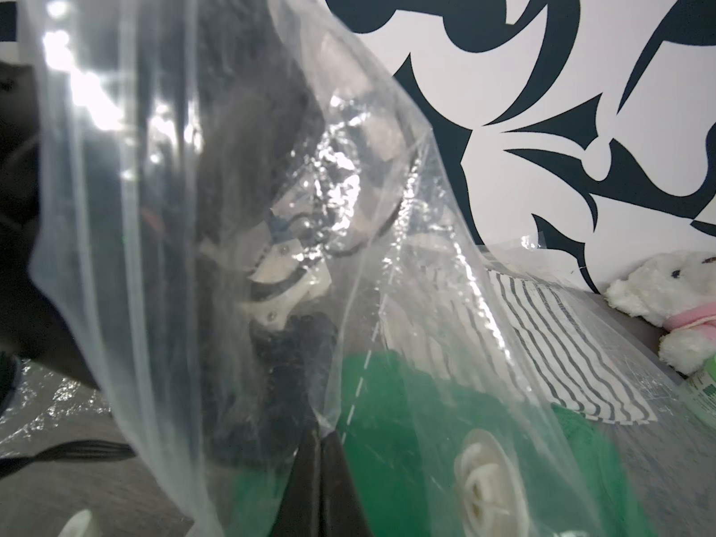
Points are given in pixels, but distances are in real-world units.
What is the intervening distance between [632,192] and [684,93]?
0.117 metres

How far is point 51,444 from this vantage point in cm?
20.2

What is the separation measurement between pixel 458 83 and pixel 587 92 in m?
0.161

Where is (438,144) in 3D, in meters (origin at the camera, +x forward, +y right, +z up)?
(0.468, 0.118, 0.174)

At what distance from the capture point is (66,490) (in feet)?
0.609

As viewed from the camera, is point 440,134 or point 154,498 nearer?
point 154,498

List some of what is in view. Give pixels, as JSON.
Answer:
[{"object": "white valve disc", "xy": [485, 469]}]

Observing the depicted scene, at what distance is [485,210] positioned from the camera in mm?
506

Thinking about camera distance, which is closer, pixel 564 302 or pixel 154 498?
pixel 154 498

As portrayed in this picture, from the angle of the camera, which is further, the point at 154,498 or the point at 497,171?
the point at 497,171

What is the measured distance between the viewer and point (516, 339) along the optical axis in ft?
1.227

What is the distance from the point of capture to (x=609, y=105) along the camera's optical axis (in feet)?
1.396

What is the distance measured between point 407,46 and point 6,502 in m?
0.566

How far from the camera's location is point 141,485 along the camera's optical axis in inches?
7.74

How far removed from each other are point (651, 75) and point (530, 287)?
0.275 metres

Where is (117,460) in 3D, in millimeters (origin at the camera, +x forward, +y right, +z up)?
(204, -178, -132)

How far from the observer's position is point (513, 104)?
434 millimetres

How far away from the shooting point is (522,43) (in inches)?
15.73
